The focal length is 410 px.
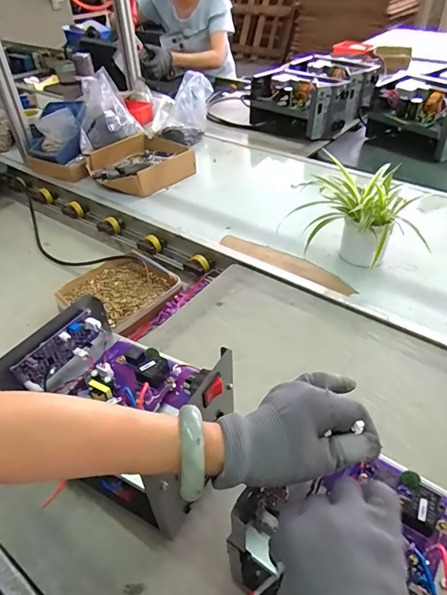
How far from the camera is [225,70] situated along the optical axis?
2020 millimetres

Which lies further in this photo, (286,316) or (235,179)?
(235,179)

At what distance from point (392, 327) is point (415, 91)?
2.864 feet

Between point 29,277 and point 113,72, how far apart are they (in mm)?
864

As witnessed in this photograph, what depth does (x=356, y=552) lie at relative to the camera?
0.255 meters

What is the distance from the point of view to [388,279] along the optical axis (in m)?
0.811

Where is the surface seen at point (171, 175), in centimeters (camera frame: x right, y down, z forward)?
(-13.8, -33.0, 111.6)

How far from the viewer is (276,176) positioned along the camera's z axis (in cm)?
137.3

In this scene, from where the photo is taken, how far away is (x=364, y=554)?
0.254 meters

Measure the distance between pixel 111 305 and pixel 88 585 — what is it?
528 mm

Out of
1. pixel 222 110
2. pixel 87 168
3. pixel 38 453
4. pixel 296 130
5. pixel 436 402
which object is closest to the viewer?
pixel 38 453

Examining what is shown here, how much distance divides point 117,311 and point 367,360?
50.0 centimetres

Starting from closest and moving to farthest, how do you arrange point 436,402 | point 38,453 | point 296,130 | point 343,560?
point 343,560 → point 38,453 → point 436,402 → point 296,130

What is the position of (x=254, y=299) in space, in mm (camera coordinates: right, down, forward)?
(59, 5, 786)

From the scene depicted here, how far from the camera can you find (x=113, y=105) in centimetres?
122.9

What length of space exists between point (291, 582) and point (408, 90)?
1340 mm

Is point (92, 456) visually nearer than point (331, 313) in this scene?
Yes

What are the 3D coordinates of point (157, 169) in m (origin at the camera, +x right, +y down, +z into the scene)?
(-0.174, -0.340, 1.101)

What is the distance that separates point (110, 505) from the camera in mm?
505

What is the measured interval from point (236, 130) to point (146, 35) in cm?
74.0

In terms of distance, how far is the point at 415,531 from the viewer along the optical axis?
1.094ft

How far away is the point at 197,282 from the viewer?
2.975 feet

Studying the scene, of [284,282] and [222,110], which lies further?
[222,110]
